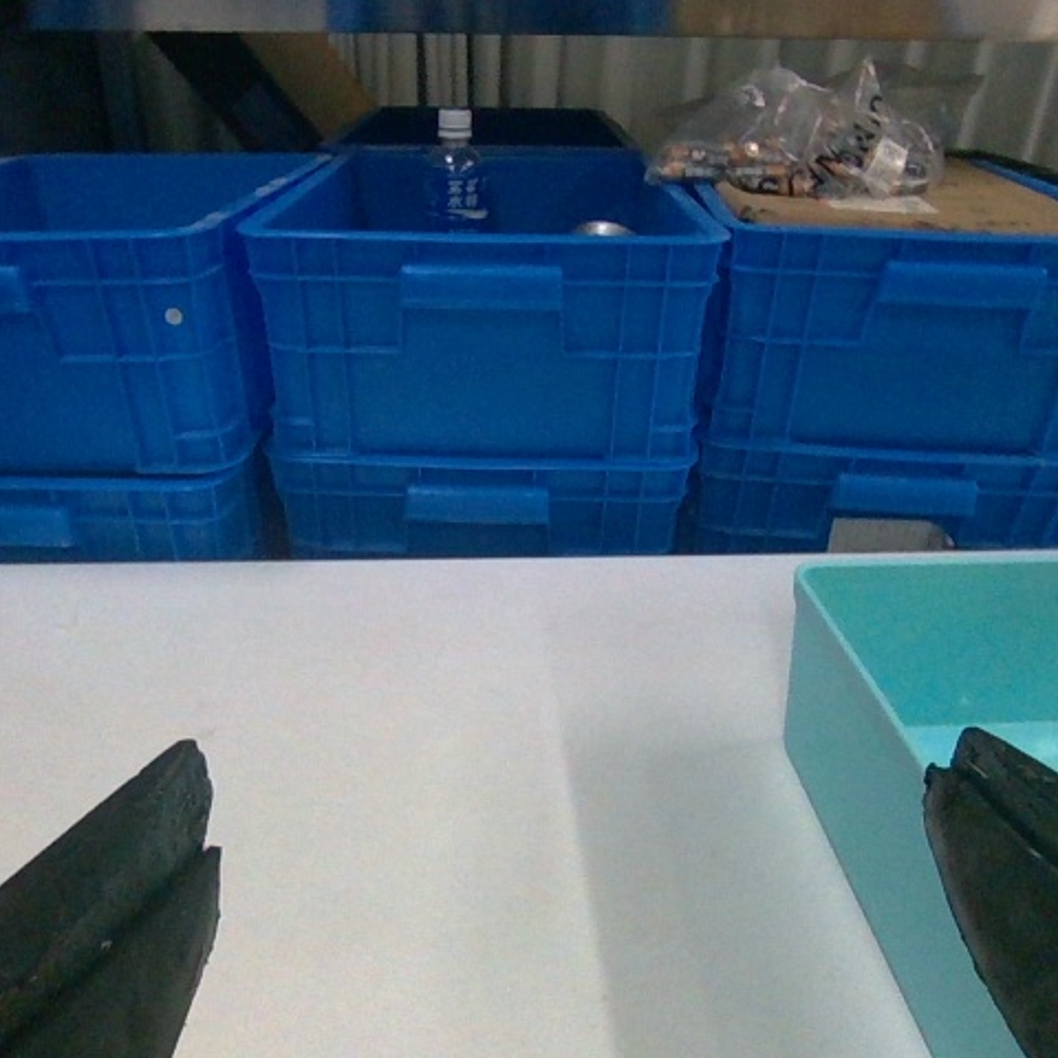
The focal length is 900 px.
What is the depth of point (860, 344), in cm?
63.0
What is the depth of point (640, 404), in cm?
61.9
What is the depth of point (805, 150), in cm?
77.3
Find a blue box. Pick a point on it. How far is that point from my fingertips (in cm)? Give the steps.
Where the fingertips would meet: pixel (582, 752), depth ~ 10.0 cm
Blue box: pixel (530, 340), depth ~ 59.2 cm
Forward = object depth - fingertip depth = 59.2 - 10.0 = 49.2 cm
Right of the fingertips ~ 0.8 cm
Down from the fingertips ~ -16.2 cm
Straight-line distance = sqrt(forward**2 + right**2 + down**2) = sqrt(49.2**2 + 0.8**2 + (-16.2)**2) = 51.8 cm
